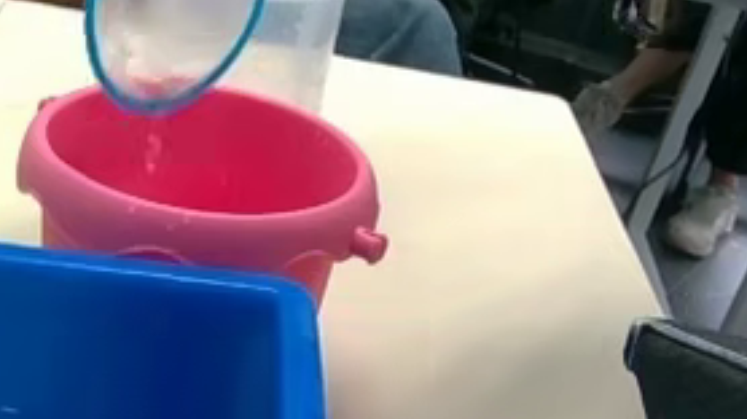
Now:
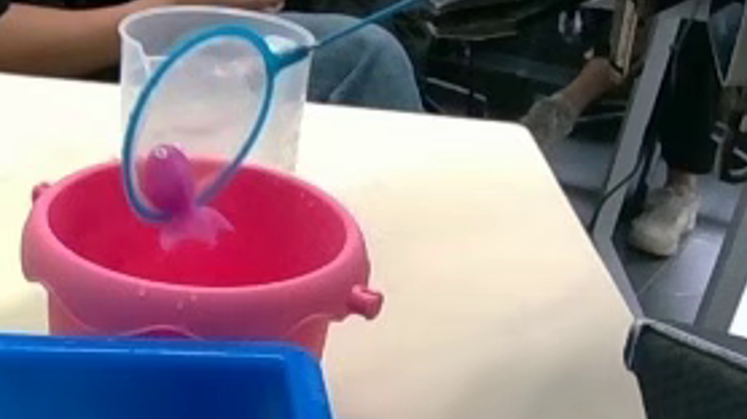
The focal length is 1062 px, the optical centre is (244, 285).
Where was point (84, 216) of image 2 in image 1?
[84, 131]
